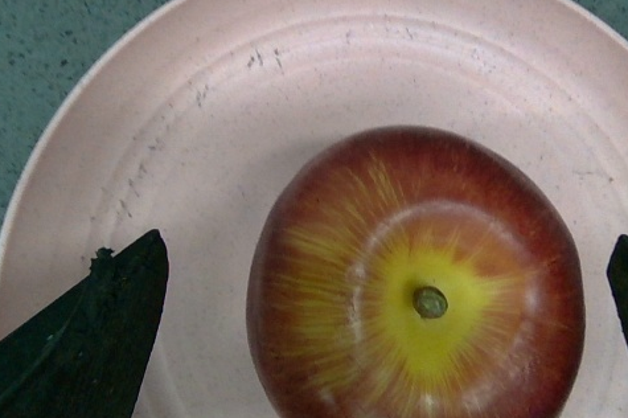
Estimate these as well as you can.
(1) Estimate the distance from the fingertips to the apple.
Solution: roughly 1.1 centimetres
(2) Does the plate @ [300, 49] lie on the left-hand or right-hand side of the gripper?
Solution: left
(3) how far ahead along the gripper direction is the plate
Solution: roughly 10.4 centimetres
